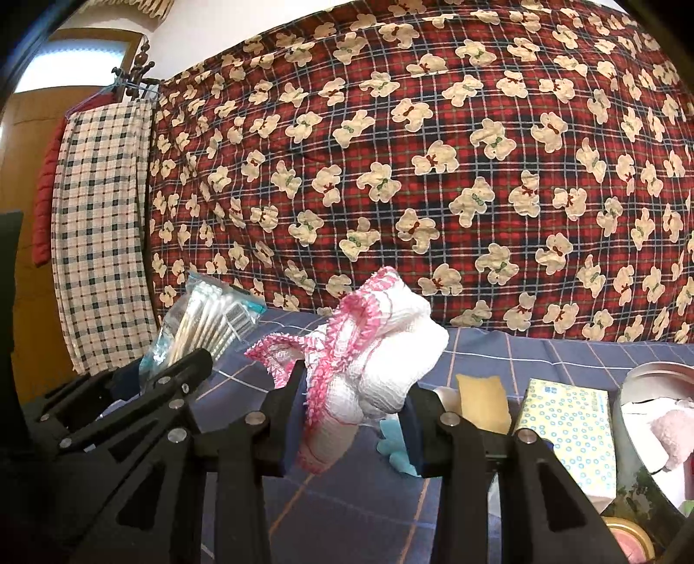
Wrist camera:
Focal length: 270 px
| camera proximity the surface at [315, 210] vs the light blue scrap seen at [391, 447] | the light blue scrap seen at [391, 447] |
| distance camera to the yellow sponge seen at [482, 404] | 17.7 cm |
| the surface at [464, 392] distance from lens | 19.4 cm |
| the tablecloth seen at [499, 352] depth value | 36.0 cm |
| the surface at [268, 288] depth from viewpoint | 61.7 cm |
